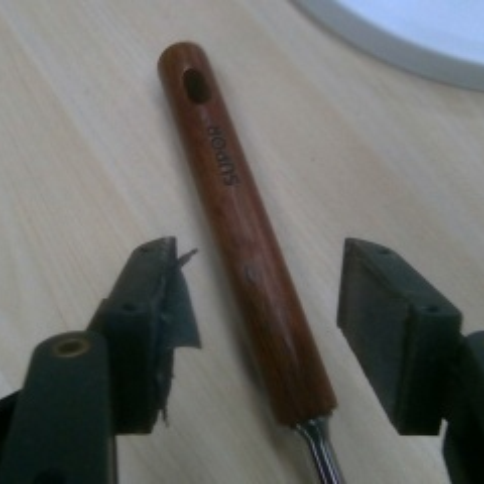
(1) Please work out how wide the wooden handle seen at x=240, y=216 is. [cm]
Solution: ~1.6 centimeters.
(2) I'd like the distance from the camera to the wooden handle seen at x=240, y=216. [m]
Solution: ~0.130 meters.
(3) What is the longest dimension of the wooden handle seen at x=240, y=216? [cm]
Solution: ~12.3 centimeters.
